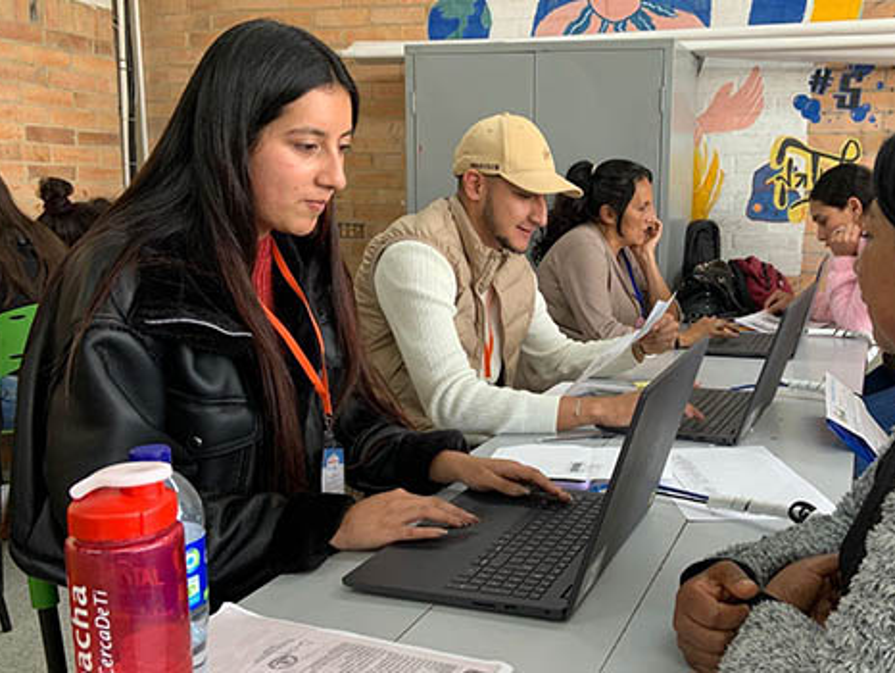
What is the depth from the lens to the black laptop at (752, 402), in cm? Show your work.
Edges: (813, 299), (677, 436)
Physical size across the line of sight ≈ 40.5 cm
Size in pixels = √((813 - 677)² + (436 - 299)²) = 193 px
Focal length ≈ 930 px
Depth = focal length × physical size / size in pixels = 930 × 40.5 / 193 = 195.2 cm
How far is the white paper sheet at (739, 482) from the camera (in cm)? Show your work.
Edges: (659, 484), (816, 488)
Physical size across the line of sight ≈ 26.3 cm
Size in pixels = √((816 - 659)² + (488 - 484)²) = 157 px
Depth = focal length × physical size / size in pixels = 930 × 26.3 / 157 = 155.8 cm
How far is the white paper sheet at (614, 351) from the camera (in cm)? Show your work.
Edges: (568, 394), (675, 295)
Physical size across the line of sight ≈ 32.8 cm
Size in pixels = √((675 - 568)² + (394 - 295)²) = 146 px
Depth = focal length × physical size / size in pixels = 930 × 32.8 / 146 = 208.9 cm
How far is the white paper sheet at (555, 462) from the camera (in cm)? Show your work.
Edges: (490, 456), (616, 462)
Physical size across the line of sight ≈ 22.4 cm
Size in pixels = √((616 - 490)² + (462 - 456)²) = 126 px
Depth = focal length × physical size / size in pixels = 930 × 22.4 / 126 = 165.3 cm
